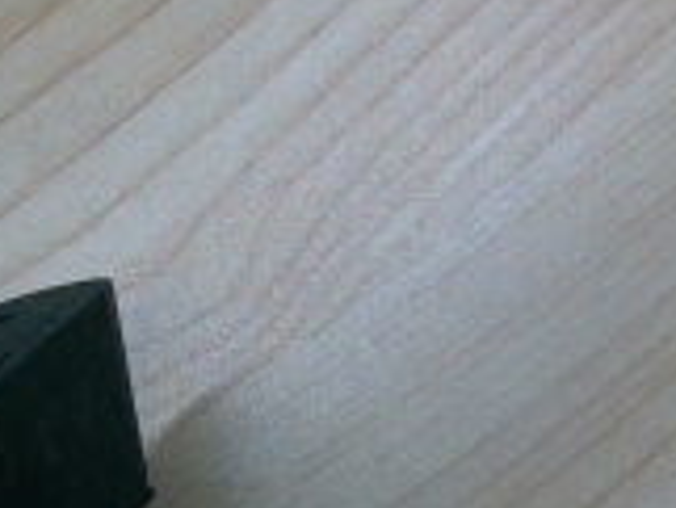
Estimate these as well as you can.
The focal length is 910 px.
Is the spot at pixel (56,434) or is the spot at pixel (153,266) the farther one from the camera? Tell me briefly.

Looks like the spot at pixel (153,266).

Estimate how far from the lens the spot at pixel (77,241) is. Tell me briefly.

Close to 11.4 centimeters.

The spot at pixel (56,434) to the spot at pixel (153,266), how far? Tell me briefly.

Straight line: 4.0 centimeters.

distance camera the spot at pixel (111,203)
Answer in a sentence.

It's roughly 11.6 centimeters from the lens.

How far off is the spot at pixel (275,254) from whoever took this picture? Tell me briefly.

Roughly 10.9 centimeters.

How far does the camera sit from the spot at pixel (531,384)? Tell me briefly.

Maybe 9.6 centimeters.

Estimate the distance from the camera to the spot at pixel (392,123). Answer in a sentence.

That's 11.5 centimeters.

